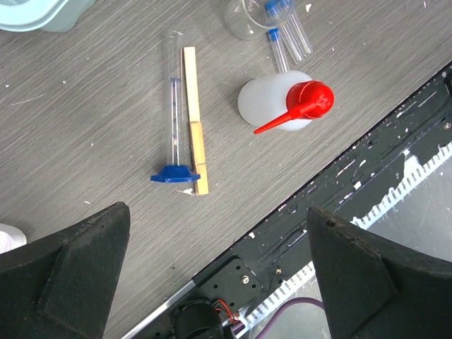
Must the end effector translate rightward to align with the wooden stick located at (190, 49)?
Answer: no
If the end effector travels 40 centimetres straight along where it's pointed, does it stop short of the wooden stick?
Answer: no
